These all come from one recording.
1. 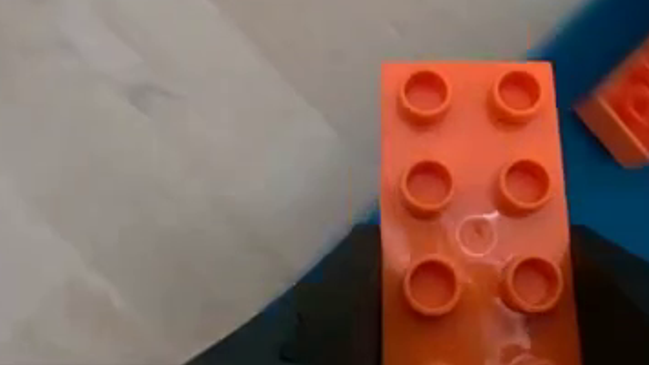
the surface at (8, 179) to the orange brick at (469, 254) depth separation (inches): 4.8
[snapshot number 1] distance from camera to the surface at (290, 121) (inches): 8.8
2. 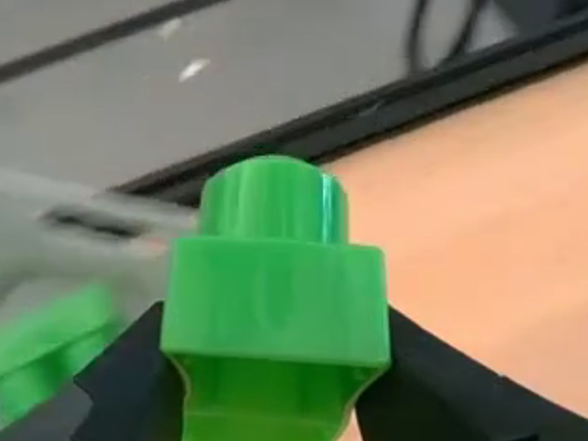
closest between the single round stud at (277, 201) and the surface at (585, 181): single round stud at (277, 201)
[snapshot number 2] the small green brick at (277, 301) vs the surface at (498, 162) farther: surface at (498, 162)
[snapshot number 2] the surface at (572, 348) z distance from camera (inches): 10.4
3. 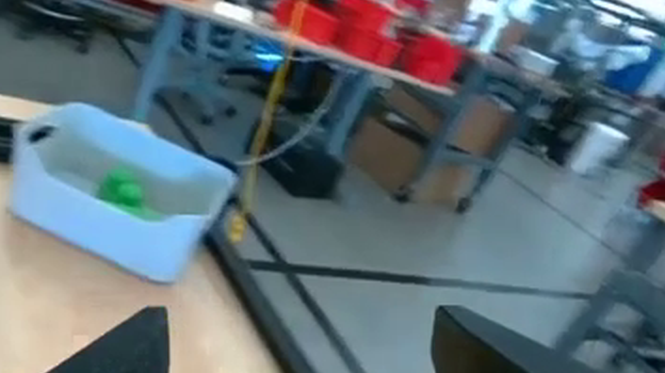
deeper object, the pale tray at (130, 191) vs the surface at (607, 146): surface at (607, 146)
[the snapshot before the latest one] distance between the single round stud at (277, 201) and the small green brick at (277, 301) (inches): 0.7
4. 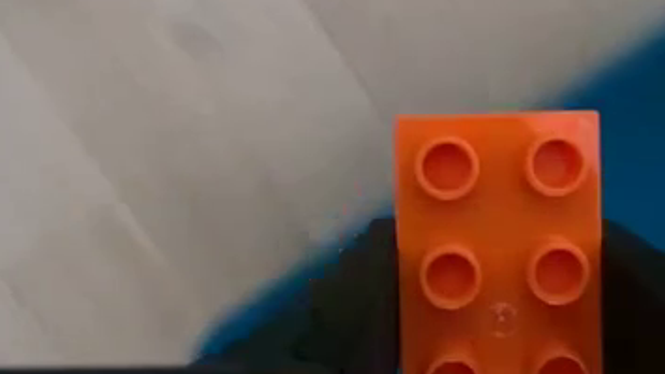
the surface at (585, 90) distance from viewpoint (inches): 8.9
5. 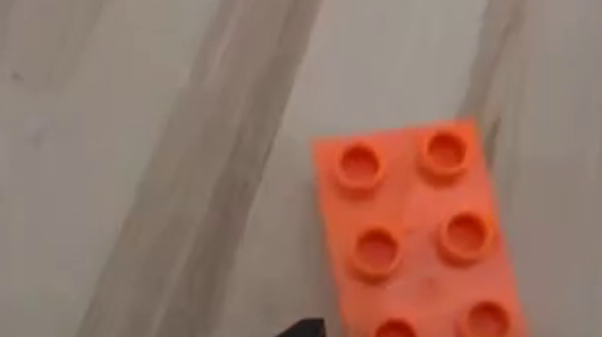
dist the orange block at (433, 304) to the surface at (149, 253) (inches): 2.4
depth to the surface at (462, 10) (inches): 6.2
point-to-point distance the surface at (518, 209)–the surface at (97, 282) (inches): 3.5
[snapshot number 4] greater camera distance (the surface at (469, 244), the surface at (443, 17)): surface at (443, 17)
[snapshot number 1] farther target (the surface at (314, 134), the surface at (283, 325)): surface at (314, 134)
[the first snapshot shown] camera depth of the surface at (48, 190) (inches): 8.4
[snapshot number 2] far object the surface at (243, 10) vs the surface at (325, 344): surface at (243, 10)
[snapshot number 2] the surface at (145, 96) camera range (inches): 53.2
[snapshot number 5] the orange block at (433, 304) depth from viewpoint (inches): 4.3
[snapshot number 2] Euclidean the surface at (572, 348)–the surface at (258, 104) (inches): 43.9
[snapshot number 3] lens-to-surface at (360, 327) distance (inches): 90.8
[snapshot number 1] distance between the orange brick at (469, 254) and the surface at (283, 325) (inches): 1.3
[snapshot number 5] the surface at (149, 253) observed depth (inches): 5.4
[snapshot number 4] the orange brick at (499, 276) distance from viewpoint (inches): 3.4
